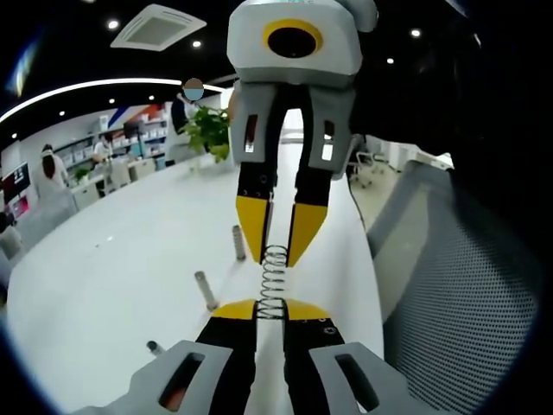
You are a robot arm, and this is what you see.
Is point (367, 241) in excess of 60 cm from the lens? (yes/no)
No.
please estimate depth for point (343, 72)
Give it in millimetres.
76
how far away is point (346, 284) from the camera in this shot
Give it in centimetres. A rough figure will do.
22
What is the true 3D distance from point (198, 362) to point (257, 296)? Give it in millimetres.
172
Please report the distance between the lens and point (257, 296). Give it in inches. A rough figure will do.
8
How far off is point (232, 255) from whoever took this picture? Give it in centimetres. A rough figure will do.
29
